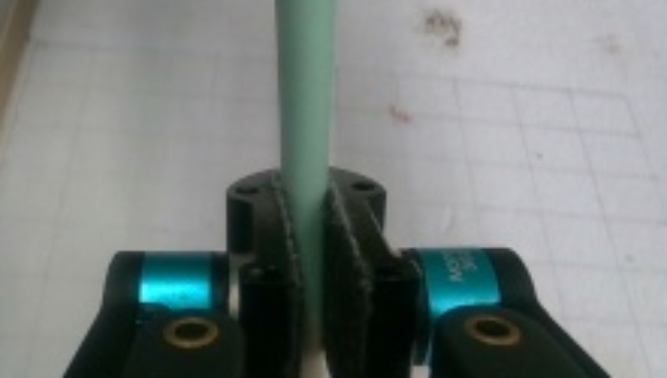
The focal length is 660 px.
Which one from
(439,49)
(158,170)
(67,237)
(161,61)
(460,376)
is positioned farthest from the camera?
(439,49)

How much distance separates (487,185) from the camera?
24.7cm

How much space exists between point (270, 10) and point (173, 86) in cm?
5.8

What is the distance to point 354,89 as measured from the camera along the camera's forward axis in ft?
0.853

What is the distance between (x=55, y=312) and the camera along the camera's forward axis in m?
0.188

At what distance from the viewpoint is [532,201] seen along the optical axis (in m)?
0.247

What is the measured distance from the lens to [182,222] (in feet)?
0.699

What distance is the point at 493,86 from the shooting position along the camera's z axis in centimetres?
27.5

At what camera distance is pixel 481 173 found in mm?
249

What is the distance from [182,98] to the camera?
0.241 meters

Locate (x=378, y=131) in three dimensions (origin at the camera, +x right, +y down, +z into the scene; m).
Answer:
(0.016, -0.021, 0.250)

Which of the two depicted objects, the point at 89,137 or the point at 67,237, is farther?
the point at 89,137

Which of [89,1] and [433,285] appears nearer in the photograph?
[433,285]

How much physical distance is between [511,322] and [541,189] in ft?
0.610

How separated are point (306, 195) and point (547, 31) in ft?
0.764

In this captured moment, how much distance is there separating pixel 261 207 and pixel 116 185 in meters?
0.137

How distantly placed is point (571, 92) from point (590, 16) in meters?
0.050

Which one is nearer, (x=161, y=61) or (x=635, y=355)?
(x=635, y=355)

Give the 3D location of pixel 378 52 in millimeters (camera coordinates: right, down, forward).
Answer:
(17, -55, 273)

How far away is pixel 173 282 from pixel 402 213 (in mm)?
158

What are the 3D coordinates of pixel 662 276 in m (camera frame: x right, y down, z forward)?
(0.109, 0.030, 0.240)

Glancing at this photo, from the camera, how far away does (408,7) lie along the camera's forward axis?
292 mm

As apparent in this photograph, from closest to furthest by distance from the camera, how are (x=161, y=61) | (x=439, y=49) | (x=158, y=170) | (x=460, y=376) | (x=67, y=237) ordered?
(x=460, y=376) < (x=67, y=237) < (x=158, y=170) < (x=161, y=61) < (x=439, y=49)
